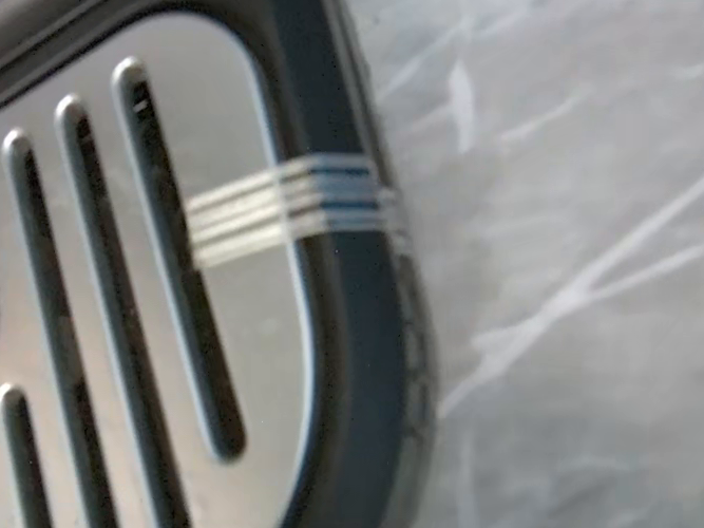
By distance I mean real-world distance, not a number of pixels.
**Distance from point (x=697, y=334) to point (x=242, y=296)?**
I get 5.2 cm.

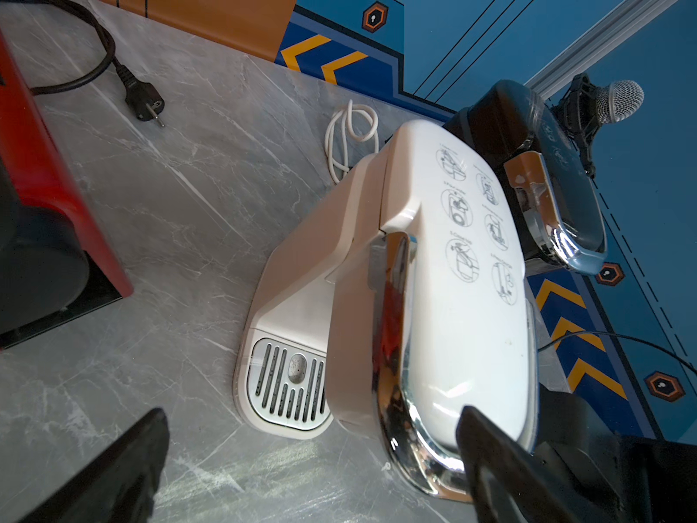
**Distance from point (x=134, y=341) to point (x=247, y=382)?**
I get 11.1 cm.

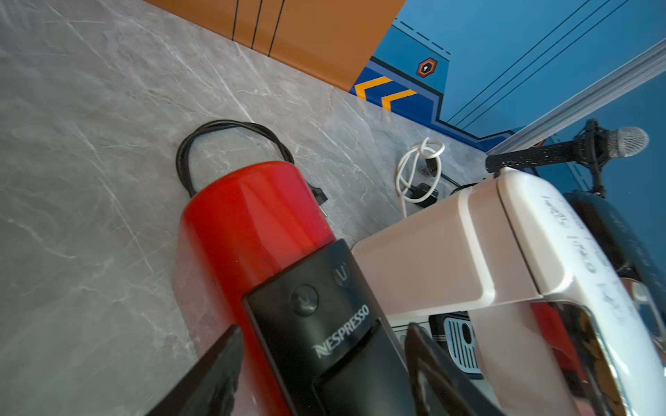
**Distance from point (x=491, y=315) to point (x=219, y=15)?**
I get 58.4 cm.

